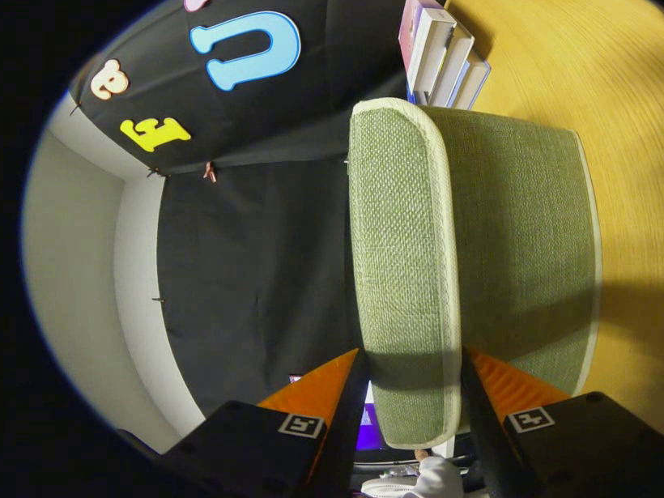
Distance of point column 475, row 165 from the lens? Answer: 125 millimeters
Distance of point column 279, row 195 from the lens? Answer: 1094 millimeters
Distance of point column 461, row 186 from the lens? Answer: 126 millimeters
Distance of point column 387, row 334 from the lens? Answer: 120 millimeters
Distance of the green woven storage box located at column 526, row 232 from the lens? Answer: 124 millimeters
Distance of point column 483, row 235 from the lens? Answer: 127 millimeters
